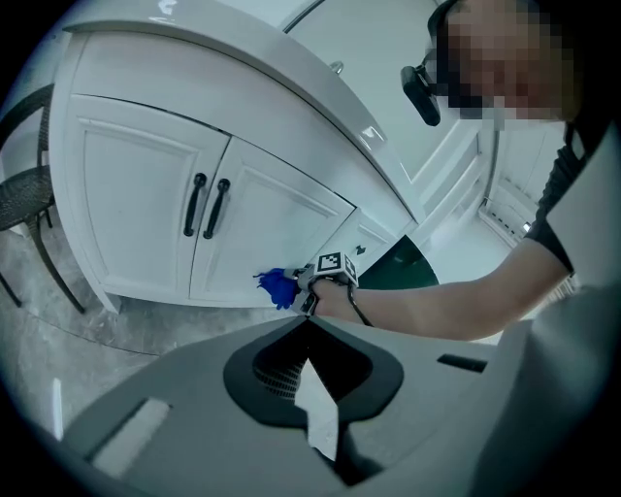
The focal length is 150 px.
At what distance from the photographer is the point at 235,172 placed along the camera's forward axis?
0.656 feet

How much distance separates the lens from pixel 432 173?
1.22m

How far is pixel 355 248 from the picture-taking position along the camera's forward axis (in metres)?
0.48

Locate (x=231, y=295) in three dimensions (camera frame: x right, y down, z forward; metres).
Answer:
(-0.249, 0.155, 0.419)

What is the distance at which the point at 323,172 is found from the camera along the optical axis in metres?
0.25

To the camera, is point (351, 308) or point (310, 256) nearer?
point (351, 308)

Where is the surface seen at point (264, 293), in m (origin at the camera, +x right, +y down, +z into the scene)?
(-0.155, 0.159, 0.471)

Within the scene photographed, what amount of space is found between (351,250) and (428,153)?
155.1 centimetres

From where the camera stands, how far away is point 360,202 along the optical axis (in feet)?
1.12

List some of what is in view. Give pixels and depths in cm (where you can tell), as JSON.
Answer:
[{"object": "black chair", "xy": [24, 195]}, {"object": "blue cloth", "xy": [278, 286], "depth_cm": 39.6}]

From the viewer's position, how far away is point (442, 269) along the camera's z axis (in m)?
2.46

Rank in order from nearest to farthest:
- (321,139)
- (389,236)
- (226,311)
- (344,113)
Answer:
1. (344,113)
2. (321,139)
3. (389,236)
4. (226,311)

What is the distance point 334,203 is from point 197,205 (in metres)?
0.27

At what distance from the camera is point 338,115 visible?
16.9 centimetres

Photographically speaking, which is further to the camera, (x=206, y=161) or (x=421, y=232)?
(x=421, y=232)

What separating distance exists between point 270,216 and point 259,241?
0.221 ft

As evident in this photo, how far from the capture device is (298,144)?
20.2cm

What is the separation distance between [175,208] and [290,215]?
0.714 feet
